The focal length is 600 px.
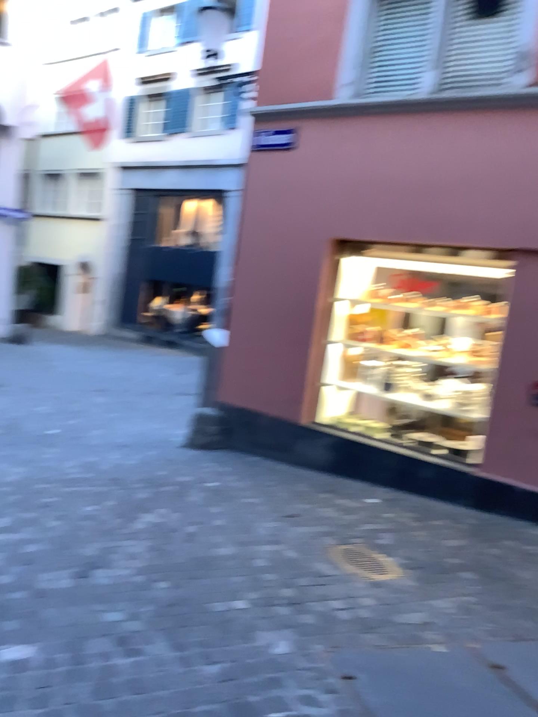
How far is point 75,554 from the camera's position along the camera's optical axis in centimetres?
321

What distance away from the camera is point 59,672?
216 cm

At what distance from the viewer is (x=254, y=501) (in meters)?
4.54

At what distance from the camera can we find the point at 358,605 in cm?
295

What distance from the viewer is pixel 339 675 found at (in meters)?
2.33

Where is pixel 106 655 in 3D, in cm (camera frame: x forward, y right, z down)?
(228, -61, 116)

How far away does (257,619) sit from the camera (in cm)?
269

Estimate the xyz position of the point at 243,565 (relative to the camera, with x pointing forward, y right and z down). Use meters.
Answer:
(3.29, -0.13, 1.17)

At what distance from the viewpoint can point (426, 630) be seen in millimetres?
2766

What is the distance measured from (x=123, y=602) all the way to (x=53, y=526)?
109 cm

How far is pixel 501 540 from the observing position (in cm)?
421

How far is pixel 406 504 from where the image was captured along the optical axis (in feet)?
16.1

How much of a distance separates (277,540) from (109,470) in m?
1.83

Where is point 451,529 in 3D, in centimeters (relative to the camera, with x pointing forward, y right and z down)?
(434, 132, 129)
